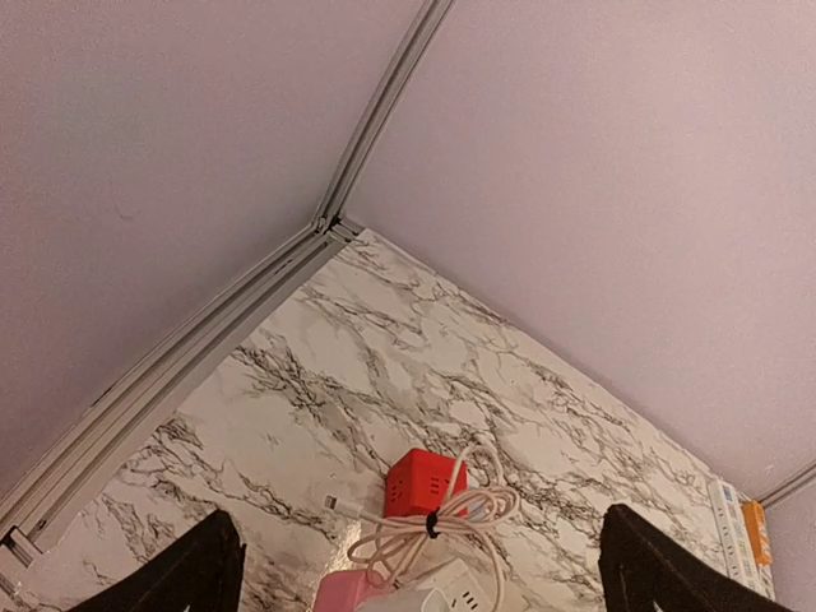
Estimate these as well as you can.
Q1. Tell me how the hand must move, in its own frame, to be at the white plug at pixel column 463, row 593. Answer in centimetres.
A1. Go 3.7 centimetres to the right, 24.2 centimetres down and 11.5 centimetres forward.

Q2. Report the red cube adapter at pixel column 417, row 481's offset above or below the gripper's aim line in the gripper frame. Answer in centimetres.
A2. You'd move 19.2 centimetres down.

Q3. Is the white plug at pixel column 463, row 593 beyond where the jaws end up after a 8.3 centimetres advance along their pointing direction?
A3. Yes

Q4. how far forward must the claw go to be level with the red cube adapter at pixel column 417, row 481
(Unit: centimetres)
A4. Looks like 20.0 centimetres.

